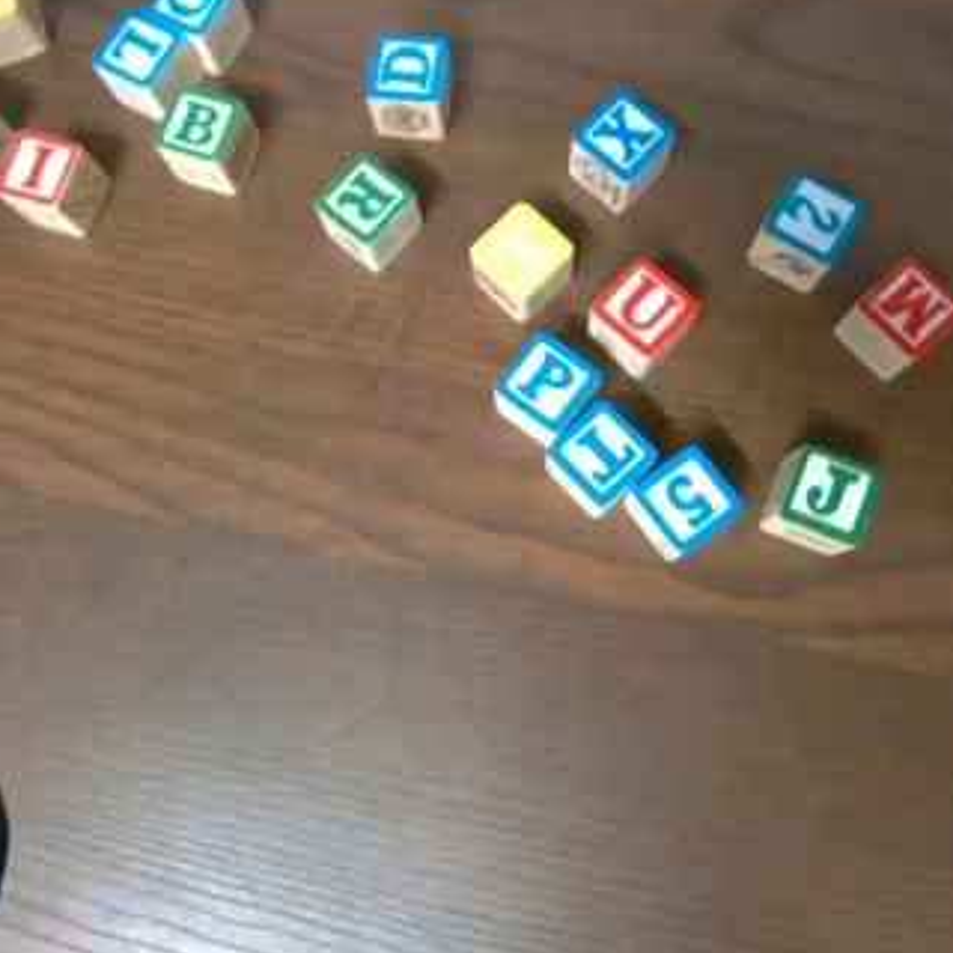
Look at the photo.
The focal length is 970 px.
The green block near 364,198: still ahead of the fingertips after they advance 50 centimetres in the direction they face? No
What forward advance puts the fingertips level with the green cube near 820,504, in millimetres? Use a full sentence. In the gripper's forward direction, the gap from the tips to the green cube near 820,504 measures 235 millimetres.
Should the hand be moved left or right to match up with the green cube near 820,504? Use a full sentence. To reach the green cube near 820,504, the hand has to go right.
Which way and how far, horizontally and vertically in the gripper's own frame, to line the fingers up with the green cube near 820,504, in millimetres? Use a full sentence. In the gripper frame, pointing the fingers straight at the green cube near 820,504 calls for a shift of 126 millimetres right and 92 millimetres down.
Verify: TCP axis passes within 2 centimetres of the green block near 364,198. No
